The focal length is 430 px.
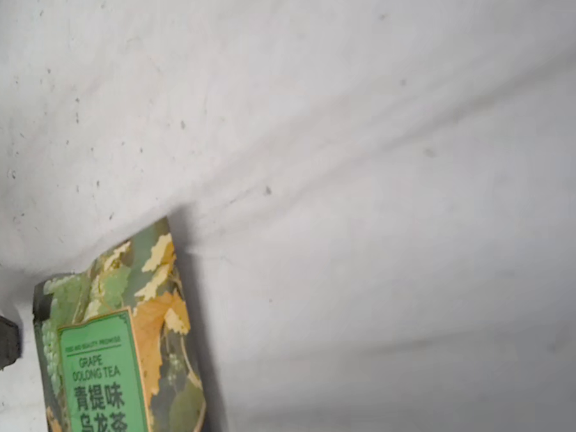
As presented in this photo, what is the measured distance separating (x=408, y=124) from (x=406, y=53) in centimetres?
1.1

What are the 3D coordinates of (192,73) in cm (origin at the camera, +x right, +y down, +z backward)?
(-2.4, -3.2, -10.6)

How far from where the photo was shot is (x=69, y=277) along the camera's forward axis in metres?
0.125

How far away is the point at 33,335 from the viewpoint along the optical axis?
0.141 metres

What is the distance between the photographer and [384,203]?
8.1cm

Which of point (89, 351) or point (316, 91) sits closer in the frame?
point (316, 91)

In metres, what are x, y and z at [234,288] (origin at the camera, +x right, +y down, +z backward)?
(-0.012, 0.015, -0.096)

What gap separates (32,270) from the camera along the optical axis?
14.3cm

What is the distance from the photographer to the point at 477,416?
0.238 feet

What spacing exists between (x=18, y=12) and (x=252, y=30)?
12.2cm

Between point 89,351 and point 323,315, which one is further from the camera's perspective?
point 89,351

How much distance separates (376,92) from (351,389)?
4.9 cm

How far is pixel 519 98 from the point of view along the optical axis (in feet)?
0.242

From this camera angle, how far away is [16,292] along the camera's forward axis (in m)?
0.149

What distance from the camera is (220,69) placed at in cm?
10.2

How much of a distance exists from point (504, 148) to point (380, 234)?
0.066 ft

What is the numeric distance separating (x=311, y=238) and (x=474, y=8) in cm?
4.0

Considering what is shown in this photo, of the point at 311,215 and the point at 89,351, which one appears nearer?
the point at 311,215

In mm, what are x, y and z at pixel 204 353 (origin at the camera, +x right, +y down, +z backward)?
(-20, 31, -100)

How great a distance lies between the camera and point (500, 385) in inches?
2.83
